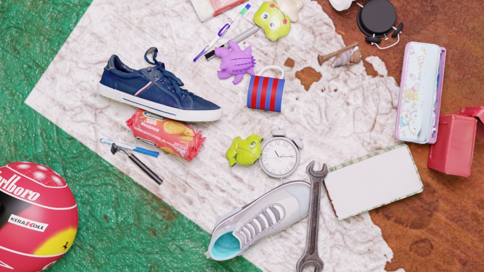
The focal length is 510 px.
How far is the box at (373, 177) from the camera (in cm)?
112.3
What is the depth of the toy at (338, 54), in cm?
114.9
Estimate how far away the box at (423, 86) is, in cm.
110.5
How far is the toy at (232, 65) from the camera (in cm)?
115.5
